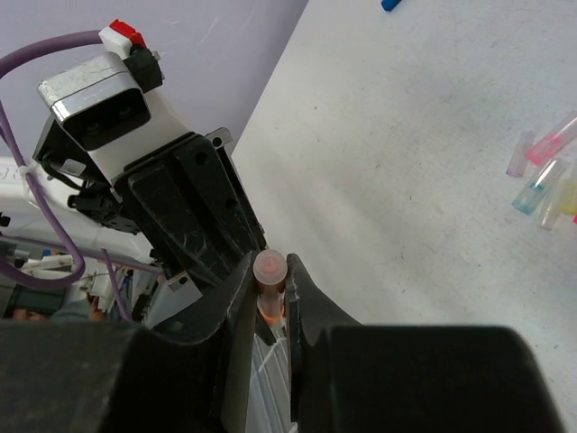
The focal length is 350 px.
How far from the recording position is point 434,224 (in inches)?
12.27

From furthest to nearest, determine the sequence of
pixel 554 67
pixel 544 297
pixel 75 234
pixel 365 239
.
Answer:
pixel 75 234
pixel 365 239
pixel 554 67
pixel 544 297

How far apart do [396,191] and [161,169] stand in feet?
0.792

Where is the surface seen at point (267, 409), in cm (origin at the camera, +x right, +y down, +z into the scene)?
(-2.7, 23.8, 44.3)

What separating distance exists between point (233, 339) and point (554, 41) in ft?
1.076

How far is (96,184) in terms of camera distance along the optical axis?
30.3 centimetres

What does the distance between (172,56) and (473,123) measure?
2.024ft

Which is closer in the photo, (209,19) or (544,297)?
(544,297)

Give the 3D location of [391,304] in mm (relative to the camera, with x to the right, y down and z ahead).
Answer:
(95, 77, 327)

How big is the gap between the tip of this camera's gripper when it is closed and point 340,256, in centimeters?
26.4

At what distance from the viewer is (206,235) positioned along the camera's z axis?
8.28 inches

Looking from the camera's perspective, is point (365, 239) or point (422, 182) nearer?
point (422, 182)

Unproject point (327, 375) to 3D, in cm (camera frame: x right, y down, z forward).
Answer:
(0.4, 1.6, 3.6)

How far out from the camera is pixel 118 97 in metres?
0.174

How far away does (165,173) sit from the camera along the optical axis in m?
0.201

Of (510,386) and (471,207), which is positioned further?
(471,207)

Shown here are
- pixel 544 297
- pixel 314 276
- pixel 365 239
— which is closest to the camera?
pixel 544 297

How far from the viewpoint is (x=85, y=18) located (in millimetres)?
629

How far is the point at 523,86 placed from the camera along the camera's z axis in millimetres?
276

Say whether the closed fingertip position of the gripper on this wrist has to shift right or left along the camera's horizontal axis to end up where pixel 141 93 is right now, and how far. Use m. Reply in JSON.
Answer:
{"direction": "left", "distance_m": 0.070}

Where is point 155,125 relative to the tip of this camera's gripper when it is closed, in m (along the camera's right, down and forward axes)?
(-0.074, -0.074, 0.063)

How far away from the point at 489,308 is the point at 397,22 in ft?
1.182

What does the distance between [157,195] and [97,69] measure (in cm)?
6.9

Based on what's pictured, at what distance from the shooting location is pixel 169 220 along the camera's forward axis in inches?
8.05

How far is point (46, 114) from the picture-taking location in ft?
2.210

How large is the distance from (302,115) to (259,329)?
0.448 m

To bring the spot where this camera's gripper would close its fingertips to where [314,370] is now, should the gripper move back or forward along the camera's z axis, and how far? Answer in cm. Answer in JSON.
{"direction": "back", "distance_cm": 10.0}
